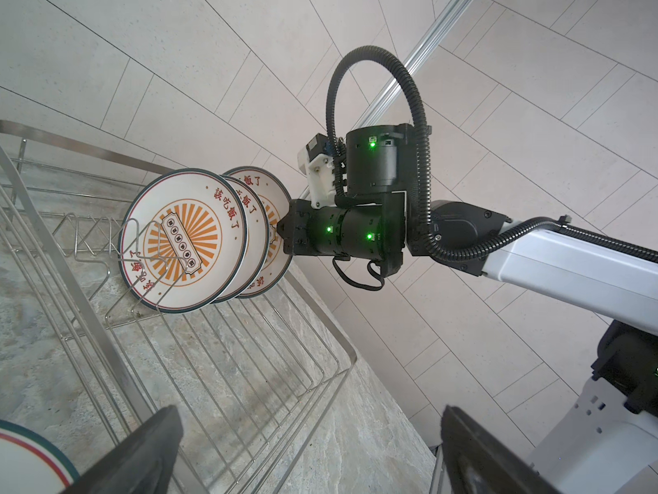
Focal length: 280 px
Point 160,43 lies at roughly 435 mm from the camera.
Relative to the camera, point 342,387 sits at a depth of 546 mm.
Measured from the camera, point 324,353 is 589 mm away.
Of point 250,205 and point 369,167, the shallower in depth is point 369,167.
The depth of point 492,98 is 742 mm.
